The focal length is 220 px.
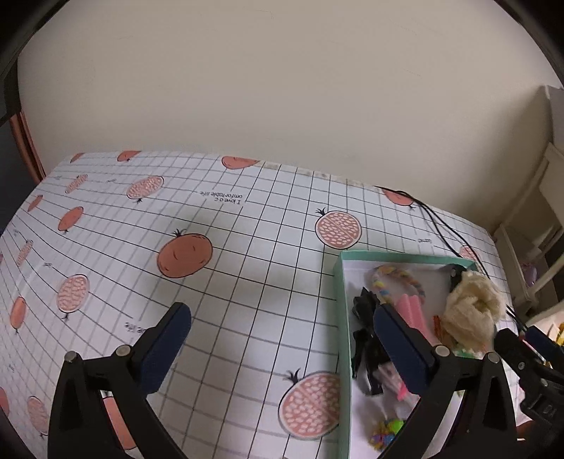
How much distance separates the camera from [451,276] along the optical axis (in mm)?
221

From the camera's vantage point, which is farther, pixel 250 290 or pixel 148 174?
pixel 148 174

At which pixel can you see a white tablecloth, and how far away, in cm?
(247, 282), 22.3 cm

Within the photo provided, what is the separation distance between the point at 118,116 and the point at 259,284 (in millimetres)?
575

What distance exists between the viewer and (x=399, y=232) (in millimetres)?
285

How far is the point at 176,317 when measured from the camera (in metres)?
0.089

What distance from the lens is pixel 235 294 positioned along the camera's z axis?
0.702ft

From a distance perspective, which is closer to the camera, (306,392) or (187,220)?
(306,392)

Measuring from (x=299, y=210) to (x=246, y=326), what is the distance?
6.68 inches

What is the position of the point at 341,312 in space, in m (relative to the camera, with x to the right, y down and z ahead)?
(0.057, 0.066, 0.193)

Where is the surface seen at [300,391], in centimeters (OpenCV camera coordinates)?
(1.7, 13.1, 15.9)

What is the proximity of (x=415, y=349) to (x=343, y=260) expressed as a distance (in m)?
0.164

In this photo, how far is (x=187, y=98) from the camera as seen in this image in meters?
0.338

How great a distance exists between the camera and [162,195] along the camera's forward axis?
299mm

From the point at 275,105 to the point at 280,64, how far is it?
8.0 centimetres

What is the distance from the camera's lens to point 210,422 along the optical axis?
13.3cm

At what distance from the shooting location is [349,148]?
362 millimetres

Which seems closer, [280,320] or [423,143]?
[280,320]
